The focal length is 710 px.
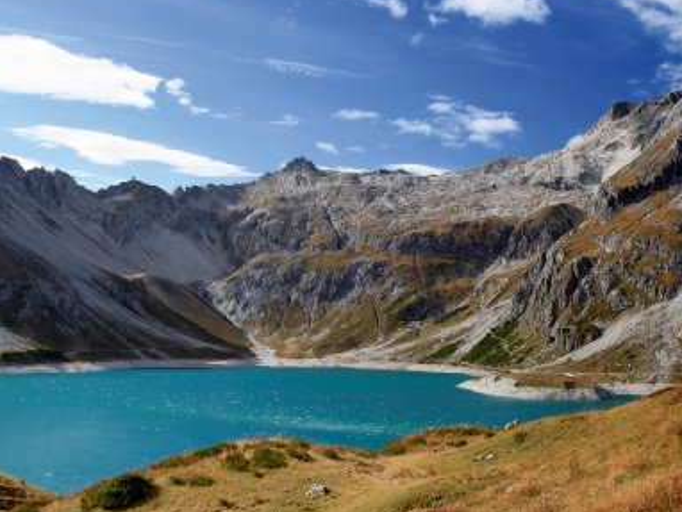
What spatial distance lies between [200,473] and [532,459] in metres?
20.1

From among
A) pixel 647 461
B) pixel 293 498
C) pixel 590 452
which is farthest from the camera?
pixel 293 498

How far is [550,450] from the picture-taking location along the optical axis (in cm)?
3140

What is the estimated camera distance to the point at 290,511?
34.8 metres

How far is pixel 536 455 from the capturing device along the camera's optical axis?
3132 cm

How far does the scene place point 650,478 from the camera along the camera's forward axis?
18422 millimetres

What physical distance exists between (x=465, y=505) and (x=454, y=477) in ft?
16.0

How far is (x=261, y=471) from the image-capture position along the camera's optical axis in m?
40.9

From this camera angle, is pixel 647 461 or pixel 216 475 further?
pixel 216 475

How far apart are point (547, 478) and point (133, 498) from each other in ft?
78.8

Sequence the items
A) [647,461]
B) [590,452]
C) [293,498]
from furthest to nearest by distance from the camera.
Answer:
1. [293,498]
2. [590,452]
3. [647,461]

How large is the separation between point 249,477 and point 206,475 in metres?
2.78

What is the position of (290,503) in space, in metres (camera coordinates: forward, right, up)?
(35.80, -2.16, -12.18)

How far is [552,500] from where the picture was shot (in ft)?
68.2

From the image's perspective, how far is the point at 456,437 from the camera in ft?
166

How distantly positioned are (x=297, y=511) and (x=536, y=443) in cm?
1192

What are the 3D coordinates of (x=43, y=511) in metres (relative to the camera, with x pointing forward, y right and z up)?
(41.53, -15.09, -13.60)

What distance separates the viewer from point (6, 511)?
43.2 metres

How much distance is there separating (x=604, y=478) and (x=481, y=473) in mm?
9492

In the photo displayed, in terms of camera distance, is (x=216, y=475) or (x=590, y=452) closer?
(x=590, y=452)

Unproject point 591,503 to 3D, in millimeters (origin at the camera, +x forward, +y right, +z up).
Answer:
(18192, 6776, -6750)

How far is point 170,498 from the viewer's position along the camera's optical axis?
3943 centimetres
